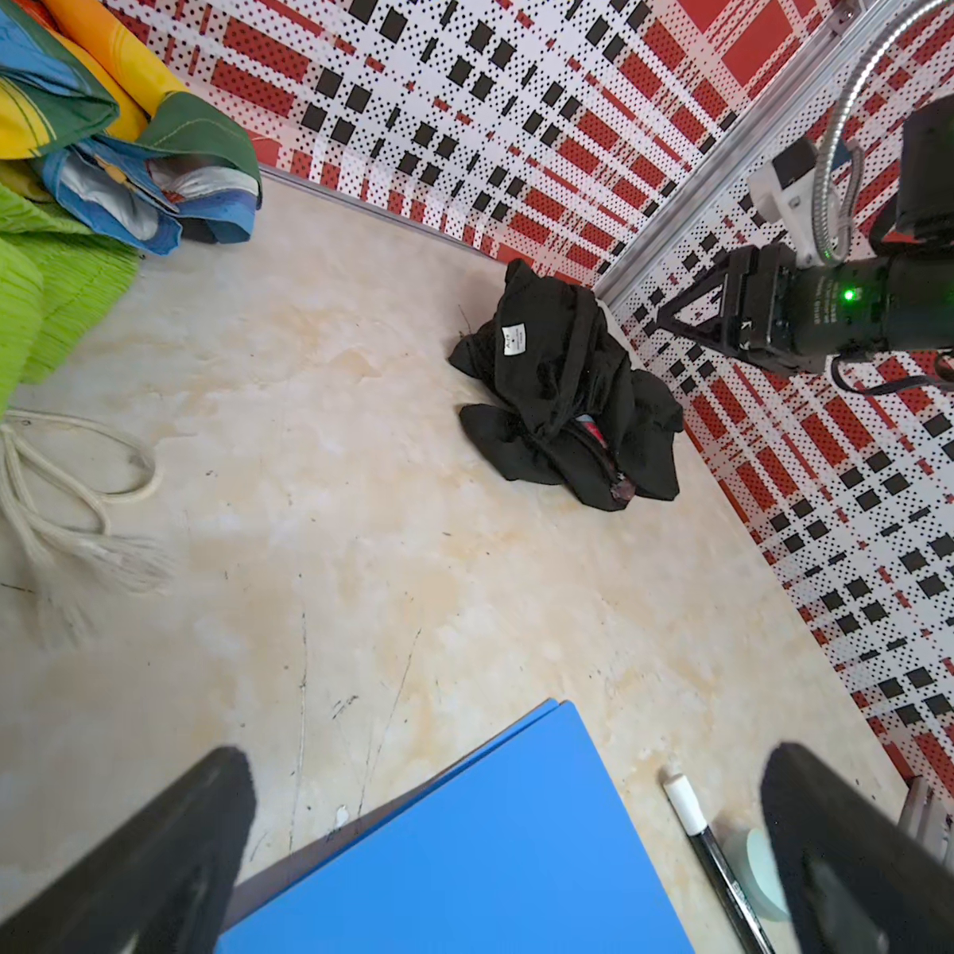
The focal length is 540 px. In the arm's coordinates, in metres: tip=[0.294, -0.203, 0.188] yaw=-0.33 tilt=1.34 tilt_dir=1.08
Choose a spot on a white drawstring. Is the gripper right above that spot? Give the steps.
White drawstring: pixel (127, 564)
Going straight down, the gripper lands at: (225, 946)
Gap right in the picture ≈ -0.087 m
Gap up in the picture ≈ 0.116 m
Picture right, in the arm's axes = (cos(yaw), sin(yaw)) = (cos(-0.33), sin(-0.33)) = (0.946, -0.324)
Picture up, in the arm's axes = (-sin(yaw), cos(yaw)) = (0.324, 0.946)
Move = gap right × picture right + gap up × picture up = -0.087 × (0.946, -0.324) + 0.116 × (0.324, 0.946) = (-0.045, 0.138) m
Goal = tip + move = (0.294, -0.203) + (-0.045, 0.138) = (0.249, -0.065) m
Length of the move = √((-0.045)² + 0.138²) = 0.145 m
Lined up (within 0.02 m)? 0.145 ≥ 0.02, so no
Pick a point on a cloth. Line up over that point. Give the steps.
Cloth: pixel (588, 425)
Going straight down, the gripper lands at: (225, 946)
Gap right in the picture ≈ 0.181 m
Gap up in the picture ≈ 0.354 m
Picture right, in the arm's axes = (cos(yaw), sin(yaw)) = (cos(-0.33), sin(-0.33)) = (0.946, -0.324)
Picture up, in the arm's axes = (-sin(yaw), cos(yaw)) = (0.324, 0.946)
Move = gap right × picture right + gap up × picture up = 0.181 × (0.946, -0.324) + 0.354 × (0.324, 0.946) = (0.286, 0.276) m
Goal = tip + move = (0.294, -0.203) + (0.286, 0.276) = (0.580, 0.073) m
Length of the move = √(0.286² + 0.276²) = 0.397 m
Lined up before the move (within 0.02 m)? 0.397 ≥ 0.02, so no
